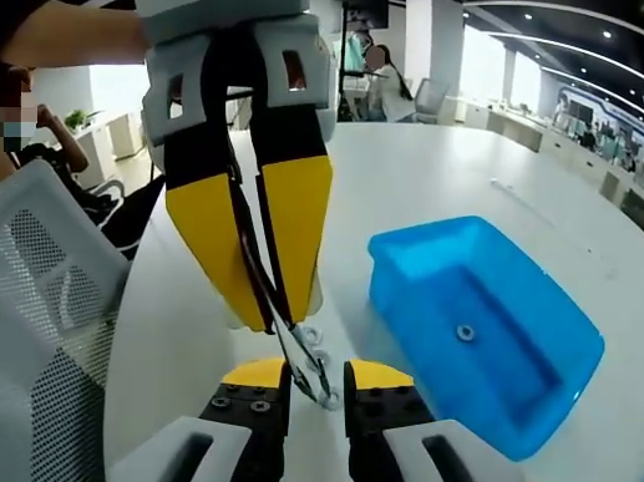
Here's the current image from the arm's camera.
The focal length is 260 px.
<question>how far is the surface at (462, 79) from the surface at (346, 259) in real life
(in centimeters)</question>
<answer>473.0 cm</answer>
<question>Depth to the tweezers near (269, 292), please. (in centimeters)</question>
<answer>7.5 cm</answer>
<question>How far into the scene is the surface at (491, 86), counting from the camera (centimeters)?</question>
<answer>353.5 cm</answer>
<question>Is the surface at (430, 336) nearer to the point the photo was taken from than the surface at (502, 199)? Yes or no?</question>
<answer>yes</answer>
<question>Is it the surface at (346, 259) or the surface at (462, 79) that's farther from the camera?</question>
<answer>the surface at (462, 79)</answer>
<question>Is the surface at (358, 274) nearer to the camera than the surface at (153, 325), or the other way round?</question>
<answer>the surface at (153, 325)</answer>
